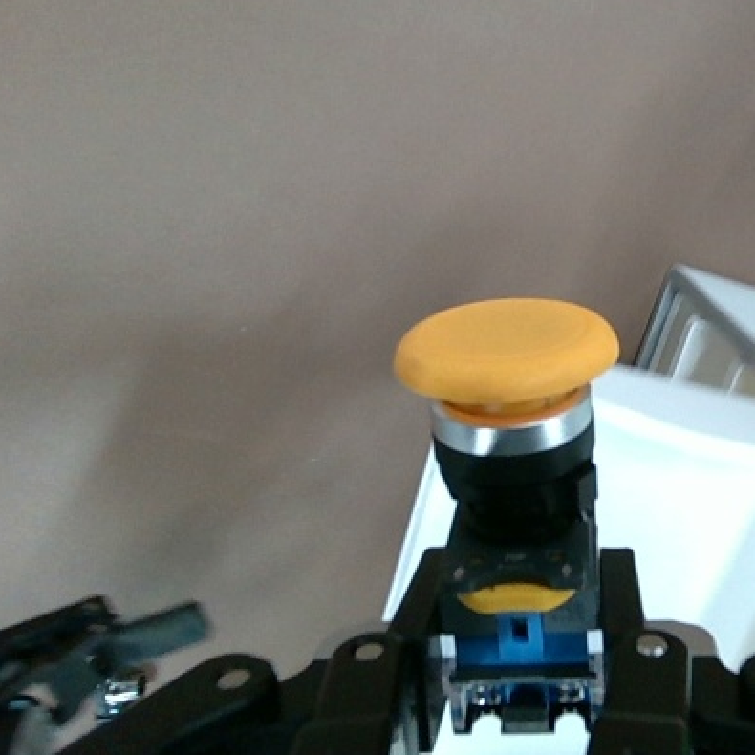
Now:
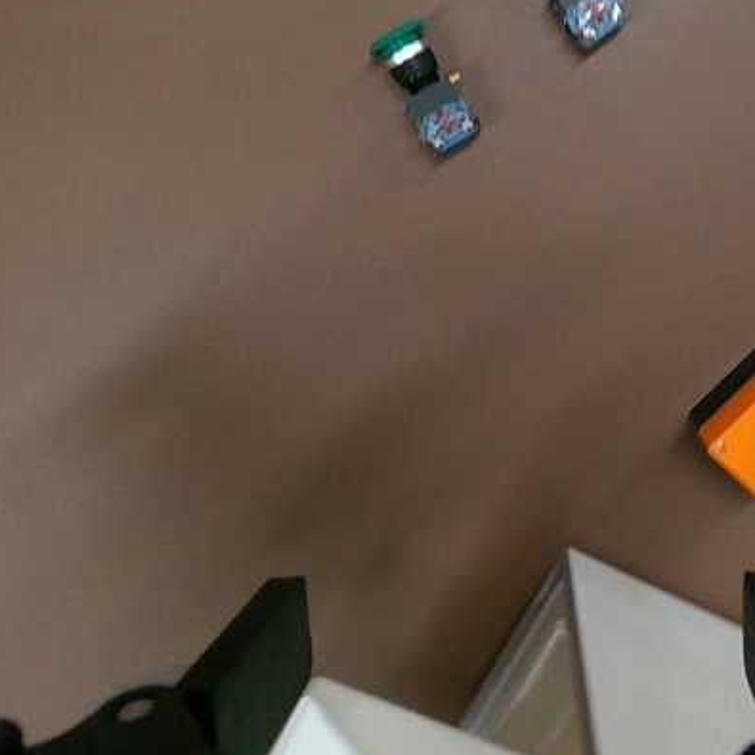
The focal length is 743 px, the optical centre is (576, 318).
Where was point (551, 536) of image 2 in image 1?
[654, 258]
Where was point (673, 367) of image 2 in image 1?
out of view
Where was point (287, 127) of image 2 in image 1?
out of view
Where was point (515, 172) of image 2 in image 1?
out of view
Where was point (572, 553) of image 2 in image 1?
[684, 268]
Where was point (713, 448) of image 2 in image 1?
out of view
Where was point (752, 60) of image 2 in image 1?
out of view
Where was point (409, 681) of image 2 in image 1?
hidden
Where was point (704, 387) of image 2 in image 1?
out of view
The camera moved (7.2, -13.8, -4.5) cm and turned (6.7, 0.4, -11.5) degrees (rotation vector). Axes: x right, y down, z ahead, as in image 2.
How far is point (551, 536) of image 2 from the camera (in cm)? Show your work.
Match in image 1: (654, 258)
Lens distortion: small
With the camera's turn undone = (654, 258) rotated by (-6.7, -0.4, 11.5) degrees = (650, 361)
Shift in y = 361 - 536 = -175 px
Pixels from centre = 361 - 318 = 43 px
Depth = (focal length * move down - pixels from centre * move ahead) / shift = (743 * (-13.8) - 43 * (-4.5)) / (-175) = (-10253.4 - (-193.5)) / (-175) = -10059.9 / (-175) = 57.5 cm
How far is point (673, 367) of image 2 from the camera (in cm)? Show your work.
Match in image 1: out of view, so can't triangulate
Estimated depth ~ 54.0 cm
